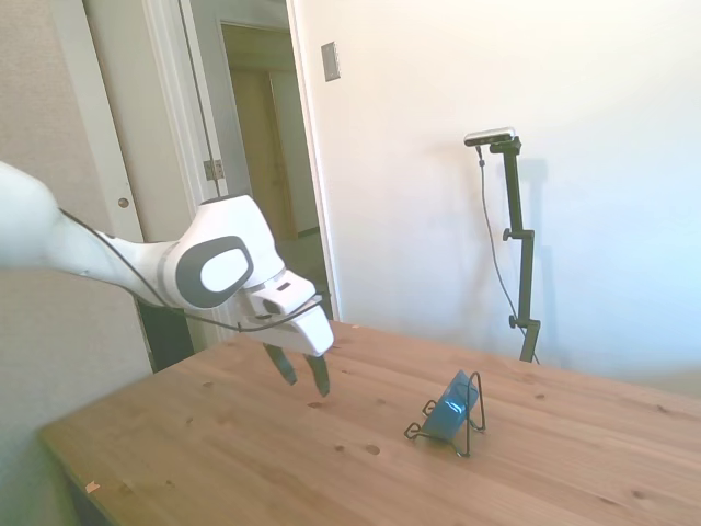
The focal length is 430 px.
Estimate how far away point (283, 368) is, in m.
0.75
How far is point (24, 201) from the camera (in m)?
0.40
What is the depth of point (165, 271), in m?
0.55
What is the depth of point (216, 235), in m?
0.57
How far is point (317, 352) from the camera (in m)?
0.62
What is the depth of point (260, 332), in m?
0.72
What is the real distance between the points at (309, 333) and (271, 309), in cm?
6.6
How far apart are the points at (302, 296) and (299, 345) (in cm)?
8.4
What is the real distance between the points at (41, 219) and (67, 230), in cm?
9.8
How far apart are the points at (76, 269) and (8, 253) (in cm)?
13.8
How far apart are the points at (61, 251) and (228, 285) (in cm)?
19.2
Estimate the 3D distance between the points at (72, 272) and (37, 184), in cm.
14.8
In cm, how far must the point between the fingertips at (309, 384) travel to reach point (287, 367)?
5.0
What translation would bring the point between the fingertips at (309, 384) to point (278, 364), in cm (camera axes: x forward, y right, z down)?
1.3, -5.5, -3.1
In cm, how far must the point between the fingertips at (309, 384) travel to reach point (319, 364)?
8.0
